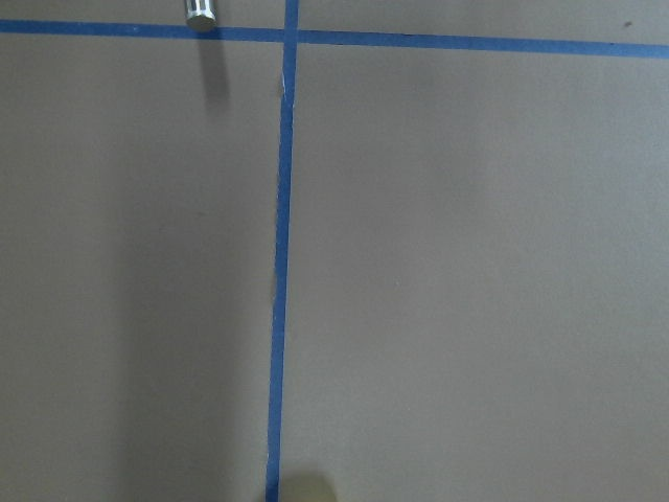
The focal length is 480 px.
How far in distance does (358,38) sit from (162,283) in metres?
0.239

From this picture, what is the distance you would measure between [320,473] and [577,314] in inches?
9.12

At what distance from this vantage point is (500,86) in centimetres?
37.0

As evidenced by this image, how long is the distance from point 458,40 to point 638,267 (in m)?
0.223

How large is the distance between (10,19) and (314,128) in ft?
0.804

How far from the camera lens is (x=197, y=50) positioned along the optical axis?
367 millimetres

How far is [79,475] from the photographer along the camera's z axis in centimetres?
36.6

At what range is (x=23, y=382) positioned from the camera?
366 millimetres

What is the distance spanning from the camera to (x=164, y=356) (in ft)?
1.205

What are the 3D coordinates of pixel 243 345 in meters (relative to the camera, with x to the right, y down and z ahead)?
(-0.071, 0.073, 0.368)

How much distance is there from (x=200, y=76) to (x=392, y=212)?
0.179 m

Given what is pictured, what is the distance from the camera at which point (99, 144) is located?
0.366 meters

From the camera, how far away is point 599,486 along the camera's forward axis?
372 millimetres

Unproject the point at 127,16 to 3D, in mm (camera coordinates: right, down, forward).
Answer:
(-159, -177, 366)

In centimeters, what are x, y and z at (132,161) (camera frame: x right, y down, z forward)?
(-15.4, -6.7, 36.7)

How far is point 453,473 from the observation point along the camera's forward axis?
14.58 inches

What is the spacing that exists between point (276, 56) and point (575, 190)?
251 millimetres

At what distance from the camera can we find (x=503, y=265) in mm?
371
